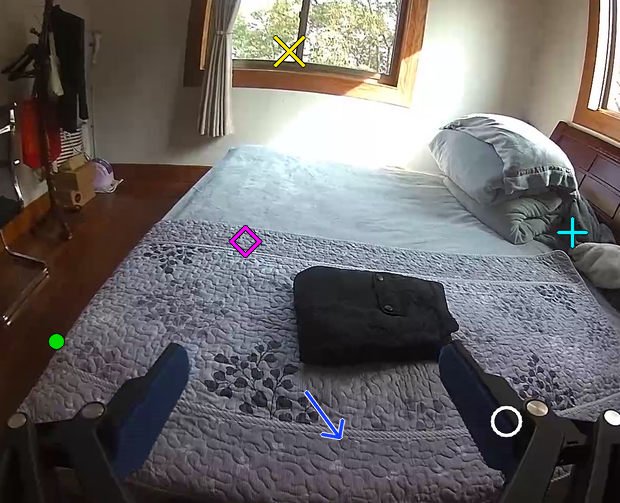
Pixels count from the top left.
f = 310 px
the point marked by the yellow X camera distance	1.965 m.
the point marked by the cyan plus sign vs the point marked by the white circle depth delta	0.936 m.
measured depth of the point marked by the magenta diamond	0.903 m.
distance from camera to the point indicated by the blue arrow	0.428 m.
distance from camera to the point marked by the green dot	0.983 m.
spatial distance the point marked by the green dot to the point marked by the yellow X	2.314 m.
